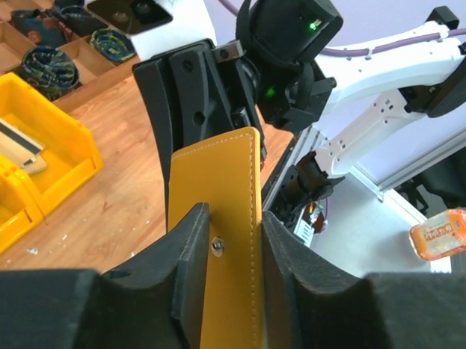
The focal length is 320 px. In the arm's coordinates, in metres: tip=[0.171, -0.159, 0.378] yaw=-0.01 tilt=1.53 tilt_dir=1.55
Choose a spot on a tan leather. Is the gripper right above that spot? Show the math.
Tan leather: at (215, 180)
Where the gripper would land: (234, 213)
Offset right in the picture ≈ -0.012 m
Offset up in the picture ≈ 0.012 m
Picture right, in the arm's axes = (cos(yaw), sin(yaw)) = (cos(-0.01), sin(-0.01)) = (1.000, -0.010)
Picture up, in the arm's axes = (-sin(yaw), cos(yaw)) = (0.010, 1.000)
Move = offset right * picture right + offset up * picture up = -0.012 * (1.000, -0.010) + 0.012 * (0.010, 1.000) = (-0.012, 0.012) m
New position = tip + move = (0.171, -0.159) + (-0.012, 0.012) = (0.159, -0.147) m
Length of the move = sqrt((-0.012)^2 + 0.012^2) = 0.017 m
Lined up (within 0.02 m)? 0.017 < 0.02, so yes
